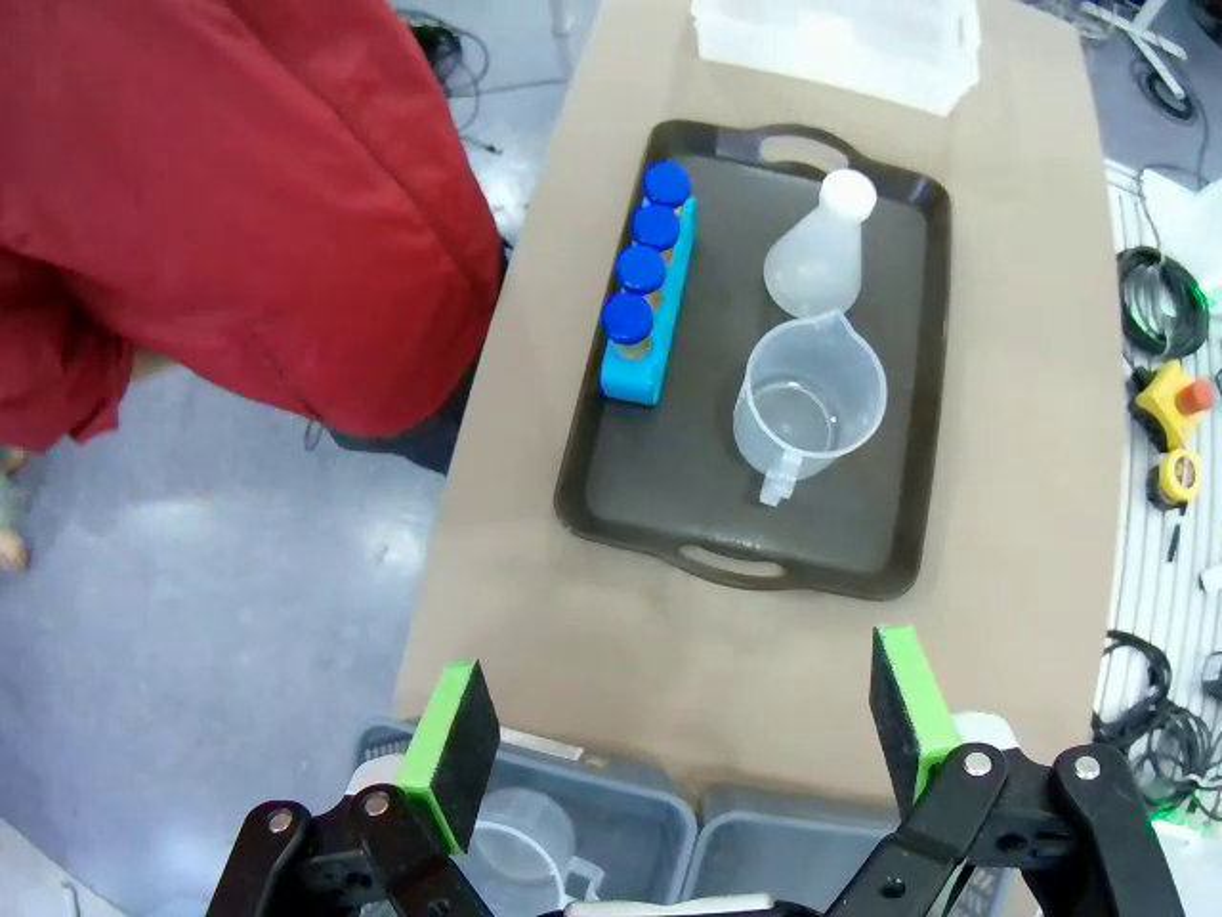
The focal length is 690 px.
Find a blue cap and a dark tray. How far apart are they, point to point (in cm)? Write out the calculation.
Blue cap: at (625, 314), depth ~ 46.7 cm
Dark tray: at (655, 482), depth ~ 54.7 cm
Difference in the image plane ~ 11.9 cm
Depth difference = 54.7 - 46.7 = 8.0 cm
Straight-line distance = sqrt(difference in the image plane**2 + depth difference**2) = sqrt(11.9**2 + 8.0**2) = 14.3 cm
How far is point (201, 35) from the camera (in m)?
0.273
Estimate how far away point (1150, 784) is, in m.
0.560
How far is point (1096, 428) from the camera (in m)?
0.539
